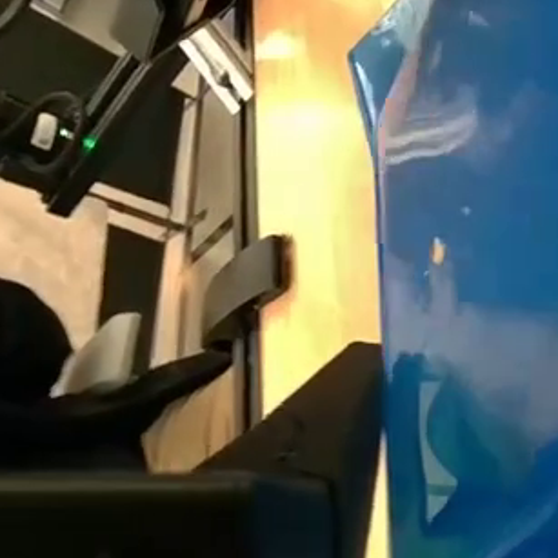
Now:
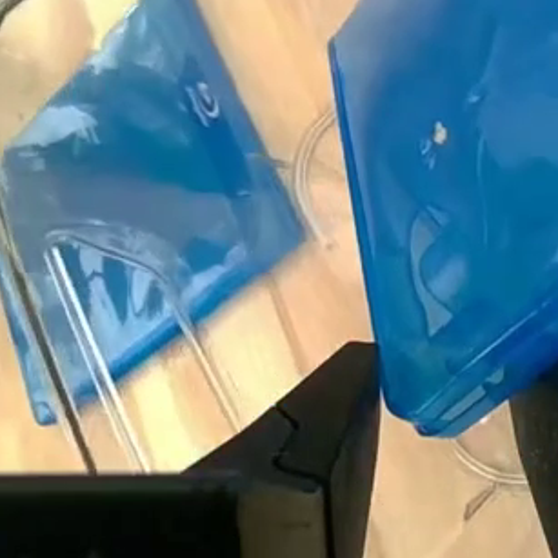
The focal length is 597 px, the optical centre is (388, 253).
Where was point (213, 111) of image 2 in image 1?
out of view
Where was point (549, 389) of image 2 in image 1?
on the gripper
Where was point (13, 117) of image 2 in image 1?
out of view
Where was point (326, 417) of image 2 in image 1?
on the gripper
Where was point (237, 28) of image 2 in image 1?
out of view
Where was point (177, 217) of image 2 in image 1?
out of view
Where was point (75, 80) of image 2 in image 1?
out of view
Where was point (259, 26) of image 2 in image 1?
out of view
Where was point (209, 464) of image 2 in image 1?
on the gripper
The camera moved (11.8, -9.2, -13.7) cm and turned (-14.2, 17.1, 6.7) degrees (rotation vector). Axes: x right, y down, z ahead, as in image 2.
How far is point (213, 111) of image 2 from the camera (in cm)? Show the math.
Match in image 1: out of view, so can't triangulate
Estimated depth ≈ 23.6 cm
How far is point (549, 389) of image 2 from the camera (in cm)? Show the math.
Match in image 1: it moves with the camera, so can't triangulate
Estimated depth ≈ 8.5 cm
